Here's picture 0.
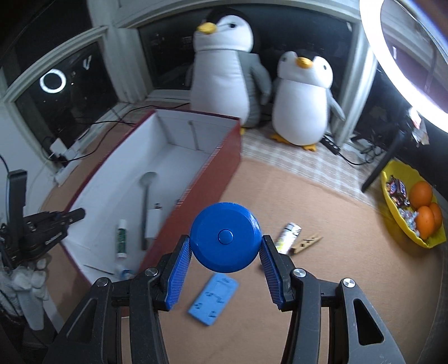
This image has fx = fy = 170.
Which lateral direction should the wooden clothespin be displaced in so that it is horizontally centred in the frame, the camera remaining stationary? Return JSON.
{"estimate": "left"}
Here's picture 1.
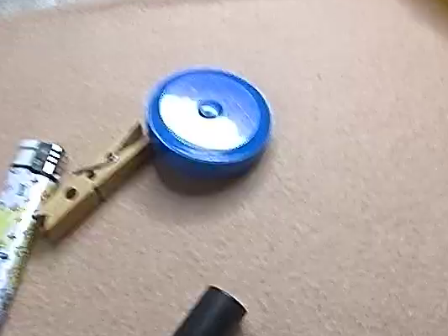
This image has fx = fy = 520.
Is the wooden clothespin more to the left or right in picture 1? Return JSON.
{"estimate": "left"}
